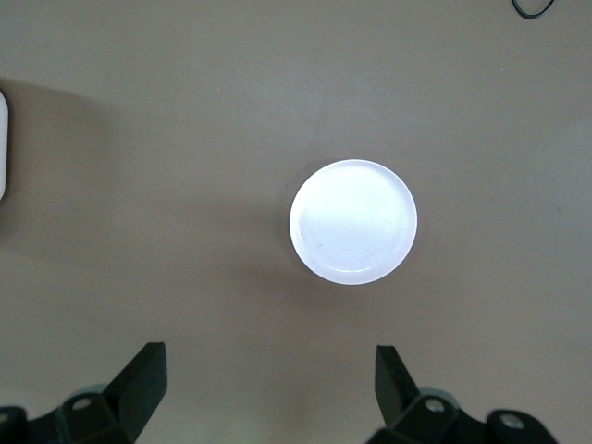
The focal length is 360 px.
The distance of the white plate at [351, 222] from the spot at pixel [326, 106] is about 0.170 m.
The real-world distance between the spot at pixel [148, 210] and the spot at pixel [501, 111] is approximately 0.532 m.
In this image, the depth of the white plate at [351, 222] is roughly 0.529 m.
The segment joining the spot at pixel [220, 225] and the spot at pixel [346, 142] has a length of 0.222 m.
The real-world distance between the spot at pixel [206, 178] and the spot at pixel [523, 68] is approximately 0.470 m.
